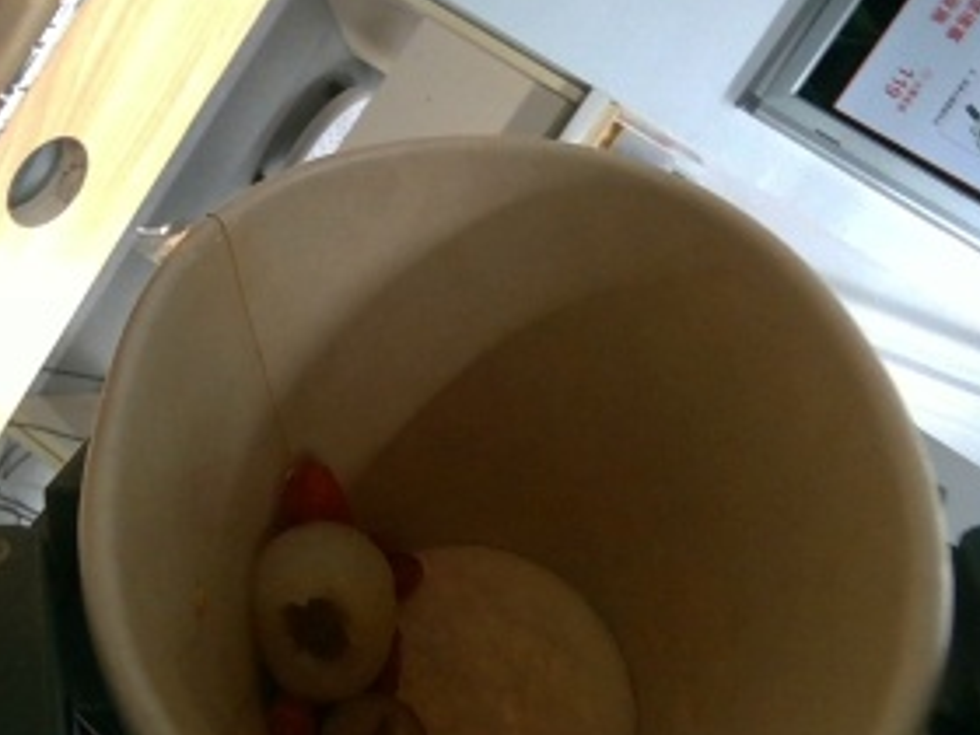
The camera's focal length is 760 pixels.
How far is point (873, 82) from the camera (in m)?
1.314
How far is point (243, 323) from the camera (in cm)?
9.3
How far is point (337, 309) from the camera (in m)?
0.108
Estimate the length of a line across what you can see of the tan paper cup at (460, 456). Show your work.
Actual span ~ 7.6 cm
Edges: (89, 456), (918, 456)
Span in pixels = 918 - 89 = 829 px
